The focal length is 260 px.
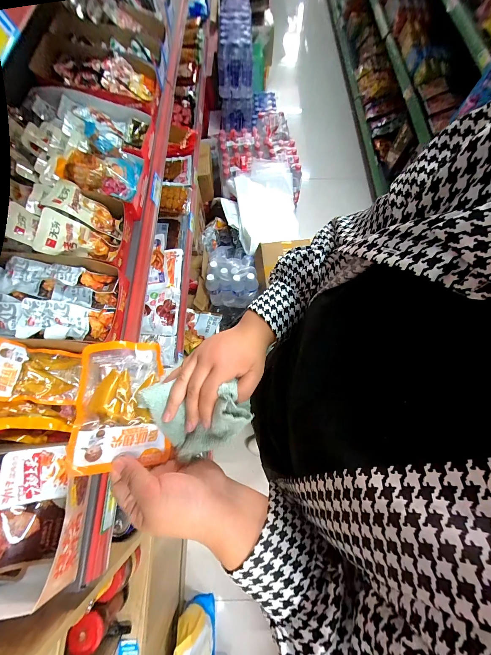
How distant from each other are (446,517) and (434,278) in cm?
15.1

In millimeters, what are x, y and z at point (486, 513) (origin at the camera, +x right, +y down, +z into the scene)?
(126, 97, 134)

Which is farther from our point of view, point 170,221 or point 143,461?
point 170,221

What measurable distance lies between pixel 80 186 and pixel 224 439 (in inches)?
21.56

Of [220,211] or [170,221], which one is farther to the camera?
[220,211]

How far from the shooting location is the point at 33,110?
565 millimetres

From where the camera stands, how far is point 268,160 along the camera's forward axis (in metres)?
1.285

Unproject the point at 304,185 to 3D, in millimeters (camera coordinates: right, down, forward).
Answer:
(418, -1001, 1803)

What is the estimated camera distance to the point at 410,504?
156 millimetres

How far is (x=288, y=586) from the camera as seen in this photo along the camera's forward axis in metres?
0.228

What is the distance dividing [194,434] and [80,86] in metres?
0.846

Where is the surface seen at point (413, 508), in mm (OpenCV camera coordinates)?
(101, 109, 154)

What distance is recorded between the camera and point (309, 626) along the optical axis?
21.5 cm

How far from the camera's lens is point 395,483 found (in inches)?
6.56

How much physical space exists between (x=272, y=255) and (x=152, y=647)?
1413mm

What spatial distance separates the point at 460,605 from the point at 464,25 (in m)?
1.639

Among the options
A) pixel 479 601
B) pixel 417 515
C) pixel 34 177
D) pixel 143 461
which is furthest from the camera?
pixel 34 177

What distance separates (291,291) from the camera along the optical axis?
0.353 metres

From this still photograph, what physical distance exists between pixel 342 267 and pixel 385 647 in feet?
1.029

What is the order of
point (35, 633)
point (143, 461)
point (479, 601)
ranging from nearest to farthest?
point (479, 601) → point (143, 461) → point (35, 633)

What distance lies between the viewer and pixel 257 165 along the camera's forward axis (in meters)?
1.271

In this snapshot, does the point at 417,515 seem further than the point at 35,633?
No

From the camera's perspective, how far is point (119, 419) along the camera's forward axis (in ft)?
0.914
